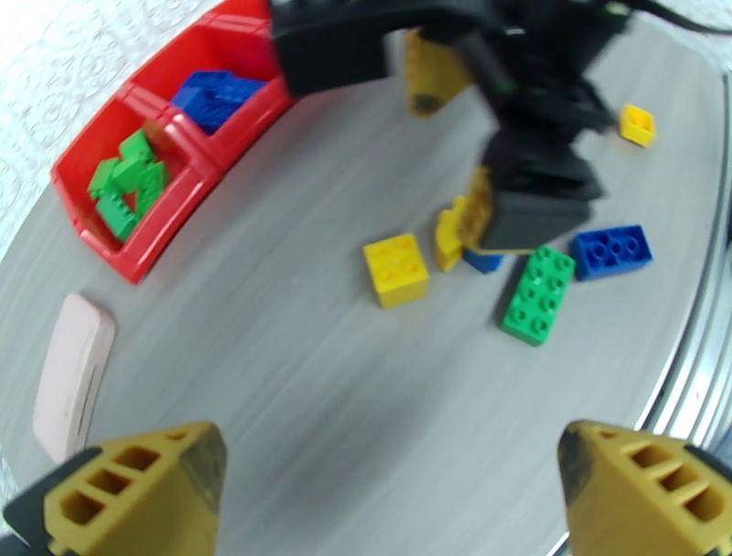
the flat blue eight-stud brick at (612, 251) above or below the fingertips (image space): above
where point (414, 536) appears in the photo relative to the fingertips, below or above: below
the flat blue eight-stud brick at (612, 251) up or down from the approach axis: down
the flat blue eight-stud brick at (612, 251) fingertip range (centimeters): 24.2
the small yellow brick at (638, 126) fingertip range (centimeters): 36.4
